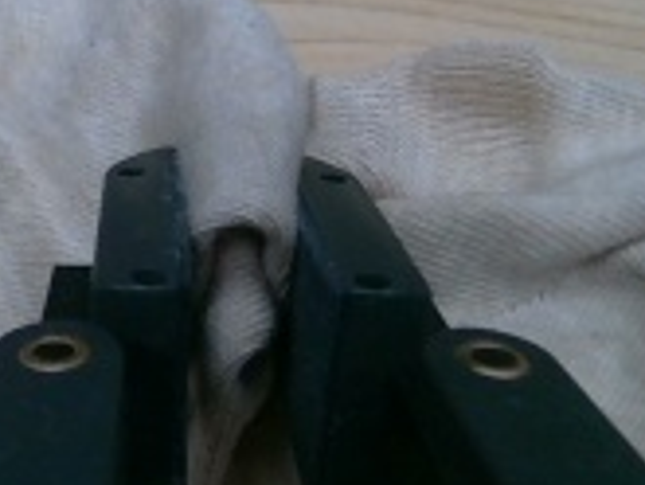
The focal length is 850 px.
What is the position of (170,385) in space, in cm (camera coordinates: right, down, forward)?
(-1.4, 1.3, 7.7)

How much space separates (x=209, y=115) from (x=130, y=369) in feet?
0.128

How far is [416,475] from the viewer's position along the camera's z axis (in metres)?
0.077

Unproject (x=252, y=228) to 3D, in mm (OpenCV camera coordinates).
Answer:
(-8, -2, 94)

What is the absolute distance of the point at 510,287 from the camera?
114 millimetres

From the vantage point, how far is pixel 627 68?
158 millimetres

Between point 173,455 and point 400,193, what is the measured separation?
0.055m

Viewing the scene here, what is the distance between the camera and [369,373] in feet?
0.260

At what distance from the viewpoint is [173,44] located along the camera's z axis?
115 millimetres

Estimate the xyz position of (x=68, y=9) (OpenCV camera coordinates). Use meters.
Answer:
(-0.038, -0.035, 0.122)

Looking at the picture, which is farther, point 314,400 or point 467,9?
point 467,9

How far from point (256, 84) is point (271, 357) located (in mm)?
35

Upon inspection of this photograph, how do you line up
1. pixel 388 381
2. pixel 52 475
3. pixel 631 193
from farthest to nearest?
pixel 631 193, pixel 388 381, pixel 52 475

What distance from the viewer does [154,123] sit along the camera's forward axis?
0.110 m

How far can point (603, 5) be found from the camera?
16.4 centimetres

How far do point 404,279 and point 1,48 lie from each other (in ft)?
0.243

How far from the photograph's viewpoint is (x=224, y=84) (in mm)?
107

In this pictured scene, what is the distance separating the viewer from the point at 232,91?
10.6cm

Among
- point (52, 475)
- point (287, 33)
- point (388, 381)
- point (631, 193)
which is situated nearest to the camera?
point (52, 475)

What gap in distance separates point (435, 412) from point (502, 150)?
0.214 ft

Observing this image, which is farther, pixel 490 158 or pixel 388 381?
pixel 490 158

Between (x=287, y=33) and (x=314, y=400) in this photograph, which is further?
(x=287, y=33)
